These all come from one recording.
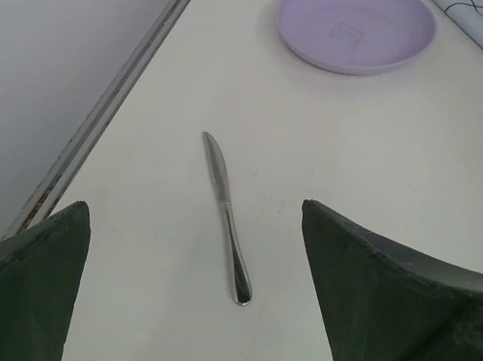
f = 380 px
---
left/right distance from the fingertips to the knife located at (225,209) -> About 3 cm to the right.
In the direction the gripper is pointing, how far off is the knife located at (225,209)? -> Looks like 12 cm.
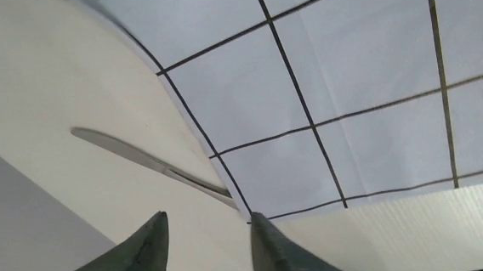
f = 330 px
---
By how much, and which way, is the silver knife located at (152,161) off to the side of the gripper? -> It's 5 cm to the left.
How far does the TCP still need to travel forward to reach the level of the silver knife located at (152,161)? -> 13 cm in the pointing direction.
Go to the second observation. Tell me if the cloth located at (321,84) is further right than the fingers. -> Yes.
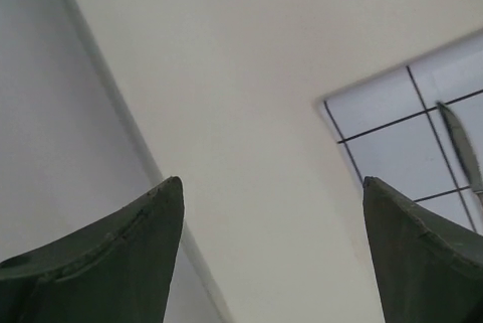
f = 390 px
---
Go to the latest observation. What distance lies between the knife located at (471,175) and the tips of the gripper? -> I'd put it at 28 cm.
